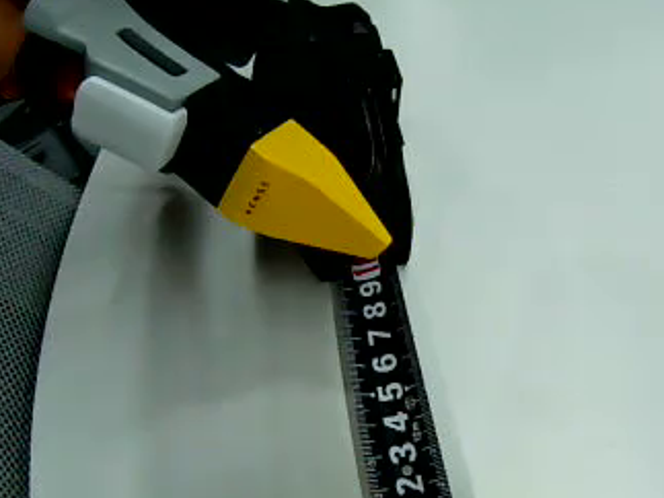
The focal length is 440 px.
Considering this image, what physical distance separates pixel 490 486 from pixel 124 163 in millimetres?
293

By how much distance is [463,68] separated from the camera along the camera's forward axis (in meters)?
0.25

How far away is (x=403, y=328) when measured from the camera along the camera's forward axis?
0.432 ft

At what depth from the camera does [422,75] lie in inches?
9.85

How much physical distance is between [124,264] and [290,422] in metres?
0.14

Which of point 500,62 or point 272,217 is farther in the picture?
point 500,62

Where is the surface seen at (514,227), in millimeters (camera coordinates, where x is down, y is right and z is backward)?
(-10, 75, -169)

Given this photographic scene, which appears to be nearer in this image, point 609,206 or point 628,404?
point 628,404

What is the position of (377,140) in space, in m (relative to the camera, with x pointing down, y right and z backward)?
(-0.037, 0.014, -0.144)

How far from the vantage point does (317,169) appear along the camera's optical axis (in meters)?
0.12

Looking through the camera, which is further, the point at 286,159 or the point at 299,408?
the point at 299,408

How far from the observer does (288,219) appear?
12.7cm

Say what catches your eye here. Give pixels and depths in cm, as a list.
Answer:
- short blade [383, 383]: 11.9 cm

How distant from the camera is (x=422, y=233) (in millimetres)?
179

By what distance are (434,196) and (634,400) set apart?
119mm

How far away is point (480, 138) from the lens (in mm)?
204

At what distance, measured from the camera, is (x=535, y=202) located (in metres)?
0.17

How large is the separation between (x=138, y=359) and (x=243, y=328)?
2.18 inches
